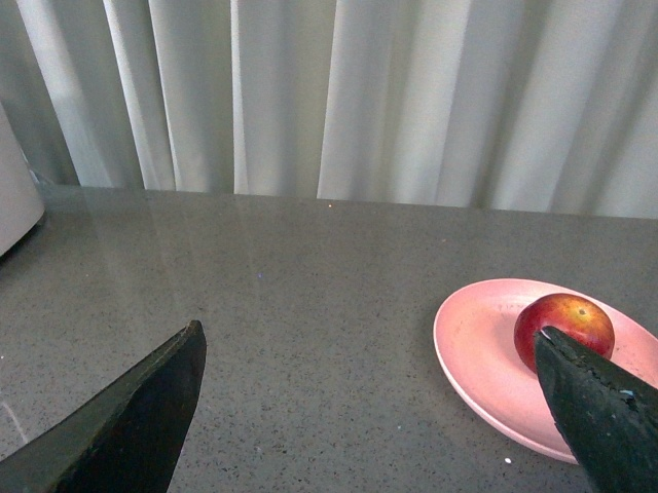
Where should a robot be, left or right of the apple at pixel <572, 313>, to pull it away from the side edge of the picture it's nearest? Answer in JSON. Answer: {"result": "left"}
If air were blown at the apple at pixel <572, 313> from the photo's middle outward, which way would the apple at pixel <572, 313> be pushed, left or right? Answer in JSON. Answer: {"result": "right"}
